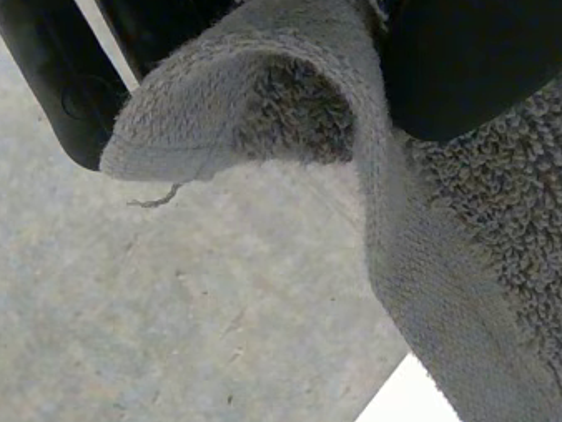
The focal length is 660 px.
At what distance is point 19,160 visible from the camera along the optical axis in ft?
1.931

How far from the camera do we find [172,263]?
60.5 cm

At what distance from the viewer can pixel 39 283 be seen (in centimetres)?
58.2

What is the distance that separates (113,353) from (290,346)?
159mm

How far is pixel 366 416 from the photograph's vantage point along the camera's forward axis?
60.6 cm

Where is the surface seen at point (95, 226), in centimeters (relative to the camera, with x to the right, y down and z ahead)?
(-16.9, 1.4, 59.6)

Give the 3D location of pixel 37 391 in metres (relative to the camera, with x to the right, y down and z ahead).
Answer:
(-0.209, 0.154, 0.574)

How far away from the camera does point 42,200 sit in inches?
23.21

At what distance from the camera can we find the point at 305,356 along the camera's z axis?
0.619m

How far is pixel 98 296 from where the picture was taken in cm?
59.0

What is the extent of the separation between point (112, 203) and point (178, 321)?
0.123 metres

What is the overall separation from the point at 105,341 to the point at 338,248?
0.230 m

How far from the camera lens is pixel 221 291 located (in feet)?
2.005

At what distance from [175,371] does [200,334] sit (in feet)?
0.125

